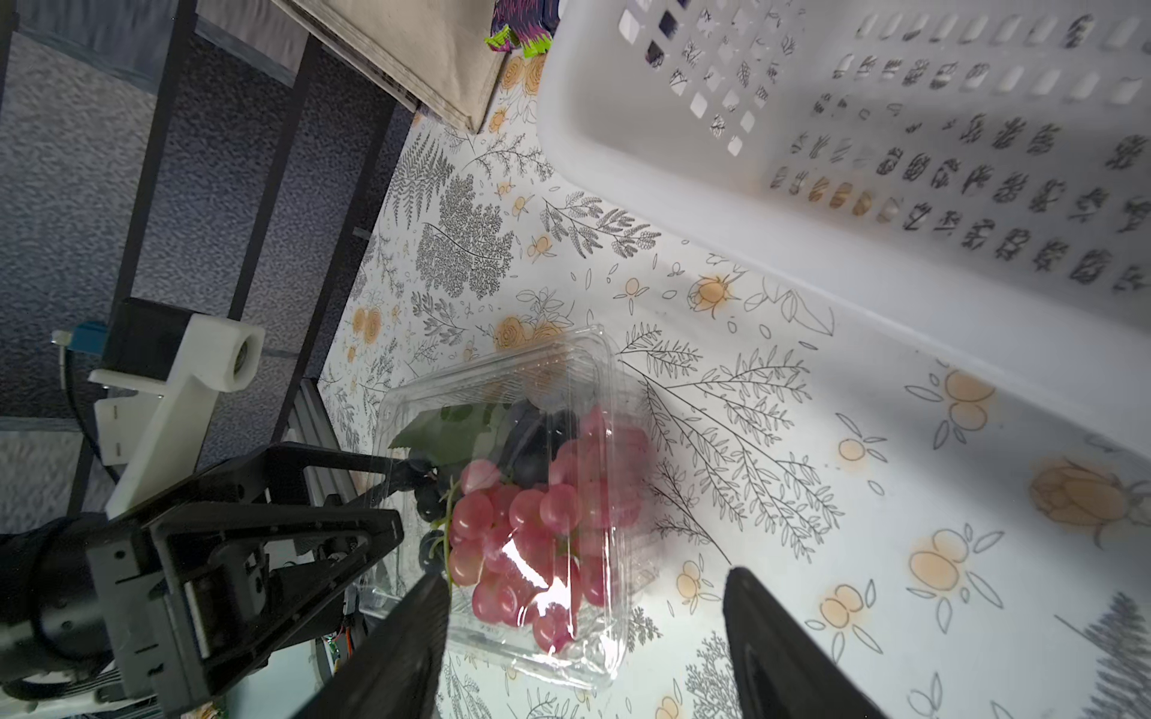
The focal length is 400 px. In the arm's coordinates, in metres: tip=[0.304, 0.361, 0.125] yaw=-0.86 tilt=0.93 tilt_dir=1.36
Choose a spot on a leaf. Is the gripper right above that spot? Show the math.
Leaf: pixel (981, 585)
Going straight down, the gripper lands at: (741, 533)
Gap right in the image ≈ 0.076 m
Gap up in the image ≈ -0.009 m
Image right, in the arm's axes = (cos(yaw), sin(yaw)) = (cos(-0.86), sin(-0.86)) = (0.652, -0.758)
Image up, in the arm's axes = (-sin(yaw), cos(yaw)) = (0.758, 0.652)
Move = gap right × image right + gap up × image up = 0.076 × (0.652, -0.758) + (-0.009) × (0.758, 0.652) = (0.043, -0.063) m
Target = tip + move = (0.304, 0.361) + (0.043, -0.063) = (0.347, 0.298) m
Length of the move = √(0.043² + (-0.063)²) = 0.076 m
Lined up (within 0.02 m)? 0.076 ≥ 0.02, so no
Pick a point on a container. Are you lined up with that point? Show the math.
Container: pixel (553, 600)
Going straight down, the gripper lands at: (741, 533)
Gap right in the image ≈ -0.058 m
Gap up in the image ≈ -0.023 m
Image right, in the arm's axes = (cos(yaw), sin(yaw)) = (cos(-0.86), sin(-0.86)) = (0.652, -0.758)
Image up, in the arm's axes = (-sin(yaw), cos(yaw)) = (0.758, 0.652)
Move = gap right × image right + gap up × image up = -0.058 × (0.652, -0.758) + (-0.023) × (0.758, 0.652) = (-0.055, 0.029) m
Target = tip + move = (0.304, 0.361) + (-0.055, 0.029) = (0.249, 0.390) m
Length of the move = √((-0.055)² + 0.029²) = 0.062 m
Lined up (within 0.02 m)? 0.062 ≥ 0.02, so no
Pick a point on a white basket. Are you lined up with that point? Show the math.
White basket: pixel (741, 141)
Going straight down, the gripper lands at: (741, 533)
Gap right in the image ≈ 0.022 m
Gap up in the image ≈ 0.160 m
Image right, in the arm's axes = (cos(yaw), sin(yaw)) = (cos(-0.86), sin(-0.86)) = (0.652, -0.758)
Image up, in the arm's axes = (-sin(yaw), cos(yaw)) = (0.758, 0.652)
Move = gap right × image right + gap up × image up = 0.022 × (0.652, -0.758) + 0.160 × (0.758, 0.652) = (0.136, 0.088) m
Target = tip + move = (0.304, 0.361) + (0.136, 0.088) = (0.440, 0.449) m
Length of the move = √(0.136² + 0.088²) = 0.162 m
Lined up (within 0.02 m)? 0.162 ≥ 0.02, so no
